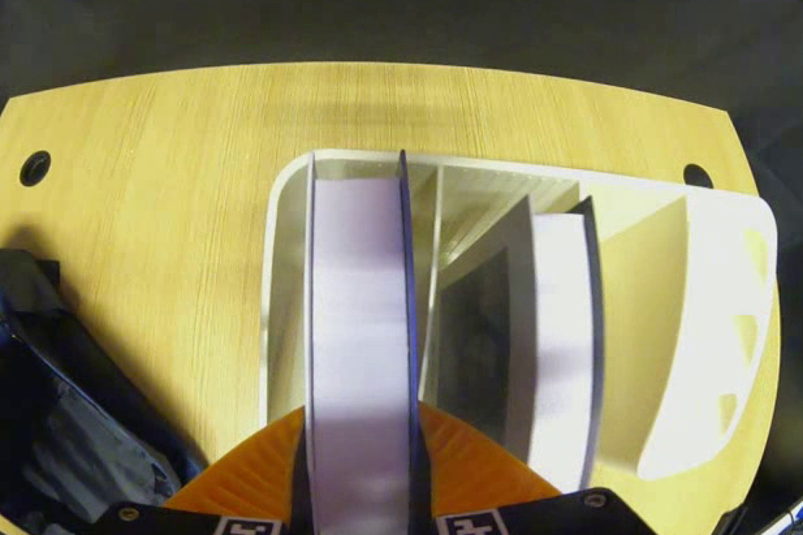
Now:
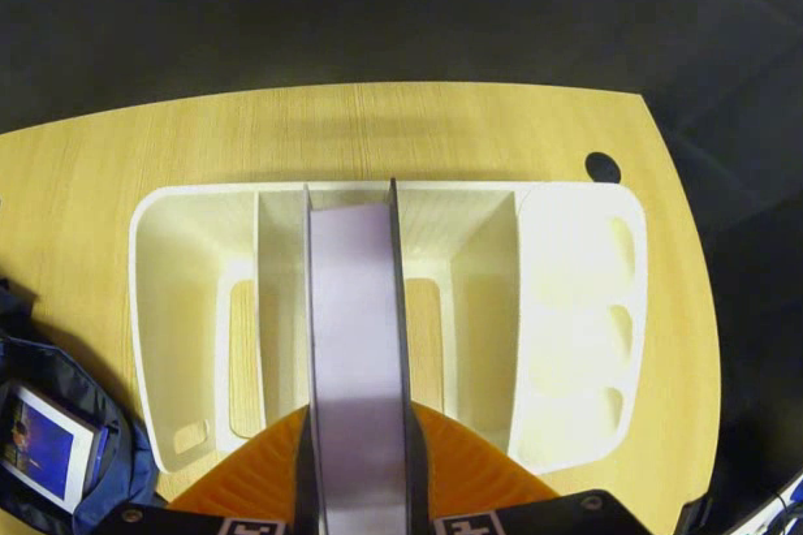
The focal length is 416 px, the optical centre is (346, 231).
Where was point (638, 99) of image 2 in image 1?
[725, 117]
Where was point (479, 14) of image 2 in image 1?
[620, 15]
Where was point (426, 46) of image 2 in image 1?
[558, 38]
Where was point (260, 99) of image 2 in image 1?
[366, 73]
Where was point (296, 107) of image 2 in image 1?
[405, 85]
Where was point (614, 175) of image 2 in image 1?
[700, 187]
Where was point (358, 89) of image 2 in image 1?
[470, 74]
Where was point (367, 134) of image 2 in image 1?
[481, 122]
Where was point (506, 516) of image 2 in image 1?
on the gripper
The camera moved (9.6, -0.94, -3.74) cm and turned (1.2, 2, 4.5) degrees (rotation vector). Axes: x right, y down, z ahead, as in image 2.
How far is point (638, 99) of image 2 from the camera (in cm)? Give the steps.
In image 1: (725, 117)
Lens distortion: too large to triangulate
Estimated depth ≈ 47.2 cm
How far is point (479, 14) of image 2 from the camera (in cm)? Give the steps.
In image 1: (620, 15)
Lens distortion: too large to triangulate
Estimated depth ≈ 30.8 cm
